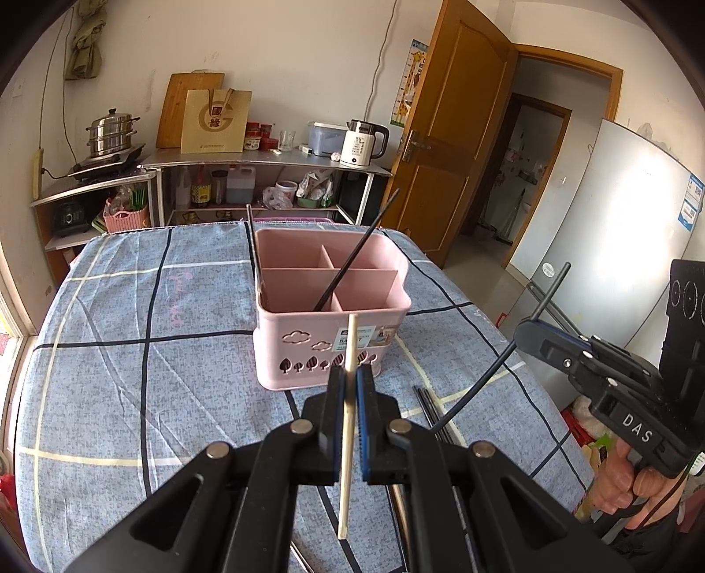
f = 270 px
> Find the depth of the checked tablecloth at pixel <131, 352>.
About 24.6 cm.
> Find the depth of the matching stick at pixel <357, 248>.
About 25.4 cm.
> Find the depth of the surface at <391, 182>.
About 133.1 cm.
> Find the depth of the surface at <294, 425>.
About 8.0 cm.
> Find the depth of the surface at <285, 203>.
About 144.5 cm.
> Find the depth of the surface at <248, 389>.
About 26.6 cm.
